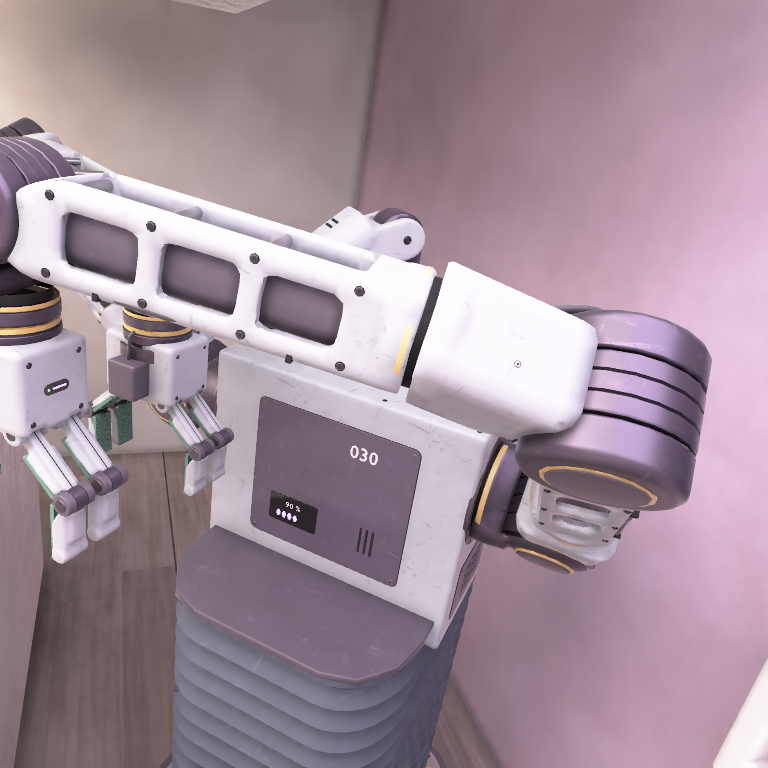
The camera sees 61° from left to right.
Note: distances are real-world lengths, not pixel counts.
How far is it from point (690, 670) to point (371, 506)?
681 millimetres

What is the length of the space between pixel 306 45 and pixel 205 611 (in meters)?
2.060

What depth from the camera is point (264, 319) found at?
0.375 m

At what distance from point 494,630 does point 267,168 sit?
5.660 ft

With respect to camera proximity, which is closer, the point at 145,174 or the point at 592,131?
the point at 592,131

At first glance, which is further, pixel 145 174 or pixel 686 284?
pixel 145 174

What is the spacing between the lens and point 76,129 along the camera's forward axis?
2.093 meters

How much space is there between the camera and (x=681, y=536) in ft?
3.514

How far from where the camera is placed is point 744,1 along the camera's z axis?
0.955m

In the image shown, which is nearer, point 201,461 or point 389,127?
point 201,461

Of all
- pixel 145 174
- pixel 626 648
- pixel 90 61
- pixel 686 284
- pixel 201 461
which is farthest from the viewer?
pixel 145 174

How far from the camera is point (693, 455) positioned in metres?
0.376

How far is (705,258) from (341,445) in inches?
26.72

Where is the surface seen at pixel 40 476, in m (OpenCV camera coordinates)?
(-0.224, 0.060, 0.423)

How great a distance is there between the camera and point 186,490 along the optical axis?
63.5 cm

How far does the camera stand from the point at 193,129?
2210 millimetres

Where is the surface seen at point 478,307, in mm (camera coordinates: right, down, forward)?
(52, -42, 355)

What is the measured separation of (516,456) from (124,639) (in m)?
1.725

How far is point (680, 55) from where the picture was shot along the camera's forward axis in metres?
1.065

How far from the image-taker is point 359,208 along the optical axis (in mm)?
2496

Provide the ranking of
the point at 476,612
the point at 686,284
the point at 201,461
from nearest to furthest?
the point at 201,461 → the point at 686,284 → the point at 476,612

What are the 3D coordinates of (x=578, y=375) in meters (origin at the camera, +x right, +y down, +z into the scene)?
(0.109, -0.005, 0.364)

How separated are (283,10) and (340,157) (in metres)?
0.508
